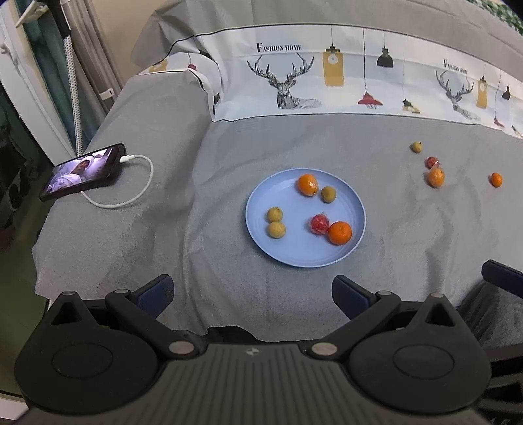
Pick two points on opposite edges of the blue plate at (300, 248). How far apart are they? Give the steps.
Actual span: about 20.0 cm
Edges: (245, 213), (365, 222)
Apparent span = sqrt((365 - 245)^2 + (222 - 213)^2) = 120 px
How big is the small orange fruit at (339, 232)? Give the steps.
Actual span: about 3.7 cm
Edges: (339, 221), (339, 245)
Apparent span = 245 - 221 = 24 px
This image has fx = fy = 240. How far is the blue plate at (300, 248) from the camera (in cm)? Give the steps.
Distance from the camera = focal length * actual span / apparent span = 240 * 20.0 / 120 = 40.0 cm
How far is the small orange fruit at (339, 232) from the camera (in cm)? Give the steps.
Distance from the camera = focal length * actual span / apparent span = 240 * 3.7 / 24 = 37.0 cm
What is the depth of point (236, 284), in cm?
35.6
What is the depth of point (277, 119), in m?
0.593
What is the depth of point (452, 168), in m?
0.435
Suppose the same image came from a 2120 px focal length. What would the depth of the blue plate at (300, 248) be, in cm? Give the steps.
Distance from the camera = focal length * actual span / apparent span = 2120 * 20.0 / 120 = 353.3 cm
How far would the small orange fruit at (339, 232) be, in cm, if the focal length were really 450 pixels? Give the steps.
Distance from the camera = focal length * actual span / apparent span = 450 * 3.7 / 24 = 69.4 cm
